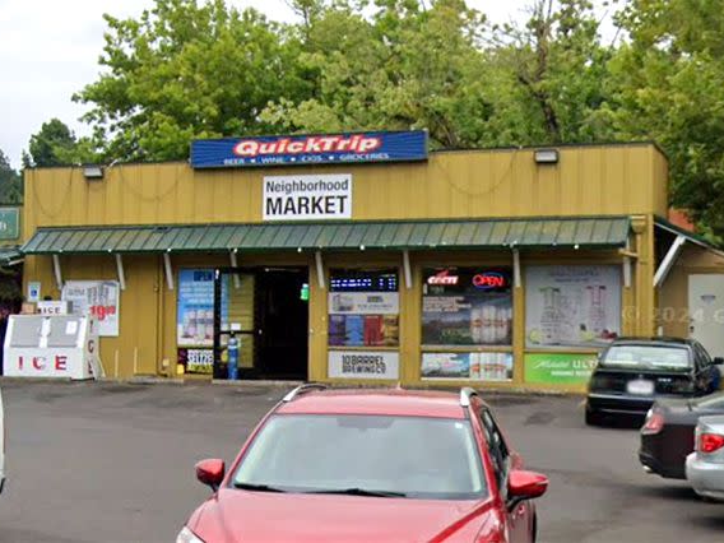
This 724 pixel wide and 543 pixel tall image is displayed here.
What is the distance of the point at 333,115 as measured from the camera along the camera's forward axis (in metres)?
37.0

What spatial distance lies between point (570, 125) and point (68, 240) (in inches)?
688

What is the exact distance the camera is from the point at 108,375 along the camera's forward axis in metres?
25.2

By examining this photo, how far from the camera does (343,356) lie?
23872 mm

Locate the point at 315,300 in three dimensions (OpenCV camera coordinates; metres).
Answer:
(-1.04, 0.64, 23.99)

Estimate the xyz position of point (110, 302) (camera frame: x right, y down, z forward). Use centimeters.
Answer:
(-593, 74, 2529)

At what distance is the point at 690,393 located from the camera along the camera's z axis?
16.4 m

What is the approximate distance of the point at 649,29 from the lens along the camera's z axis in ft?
93.7

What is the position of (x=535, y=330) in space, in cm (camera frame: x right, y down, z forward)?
(367, 125, 2279)

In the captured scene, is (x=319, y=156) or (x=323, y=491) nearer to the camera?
(x=323, y=491)

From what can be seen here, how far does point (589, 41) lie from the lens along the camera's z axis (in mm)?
34450

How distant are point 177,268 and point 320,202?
381 cm

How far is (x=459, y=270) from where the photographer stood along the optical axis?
23314 mm

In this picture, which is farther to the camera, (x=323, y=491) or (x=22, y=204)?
(x=22, y=204)

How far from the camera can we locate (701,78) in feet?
80.6

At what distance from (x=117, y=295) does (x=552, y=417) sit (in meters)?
11.5

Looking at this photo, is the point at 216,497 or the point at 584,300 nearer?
the point at 216,497

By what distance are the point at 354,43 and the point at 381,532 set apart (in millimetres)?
35090

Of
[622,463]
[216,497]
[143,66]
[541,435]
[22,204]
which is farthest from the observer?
[143,66]

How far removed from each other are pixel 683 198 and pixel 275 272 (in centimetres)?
1046

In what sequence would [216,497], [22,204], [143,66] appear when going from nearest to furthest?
[216,497] < [22,204] < [143,66]

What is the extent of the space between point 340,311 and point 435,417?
57.8 ft

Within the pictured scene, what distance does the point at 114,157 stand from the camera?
4638 cm
